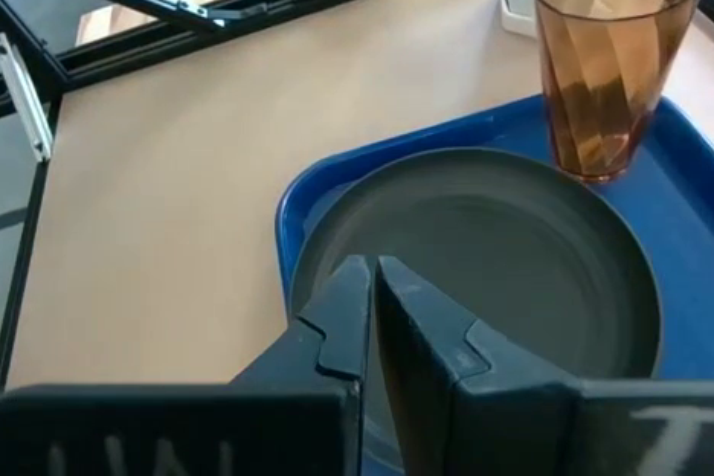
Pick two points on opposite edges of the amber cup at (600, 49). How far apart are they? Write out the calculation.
True span ≈ 8.5 cm
Edge pixels: (537, 25), (667, 76)
Span in pixels = √((667 - 537)² + (76 - 25)²) = 140 px
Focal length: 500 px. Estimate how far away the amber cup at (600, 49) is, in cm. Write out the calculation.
Depth = focal length · true span / span in pixels = 500 · 8.5 / 140 = 30.4 cm
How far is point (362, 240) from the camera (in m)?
0.415
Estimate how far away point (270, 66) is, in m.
0.615
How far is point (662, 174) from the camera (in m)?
0.407
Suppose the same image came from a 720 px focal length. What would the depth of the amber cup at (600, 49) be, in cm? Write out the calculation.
Depth = focal length · true span / span in pixels = 720 · 8.5 / 140 = 43.7 cm
